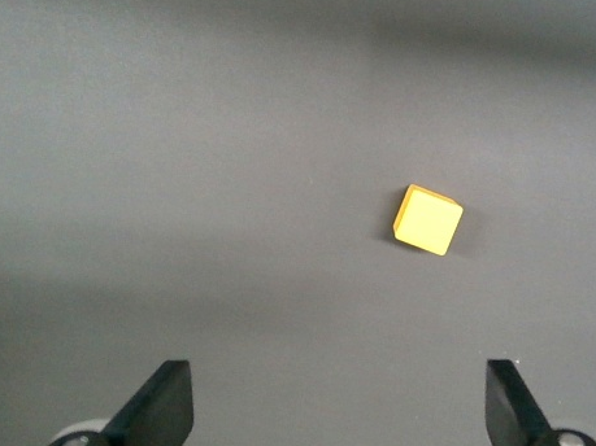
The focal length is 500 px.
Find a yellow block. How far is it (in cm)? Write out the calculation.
Location: (429, 217)
Edge pixels: (400, 209), (455, 231)
Apparent size = √((455 - 400)² + (231 - 209)²) = 59 px
Physical size ≈ 5.4 cm
Depth = focal length × physical size / apparent size = 500 × 5.4 / 59 = 45.8 cm
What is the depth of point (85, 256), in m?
0.526
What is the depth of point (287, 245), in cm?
52.3
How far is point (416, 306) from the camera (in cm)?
53.1
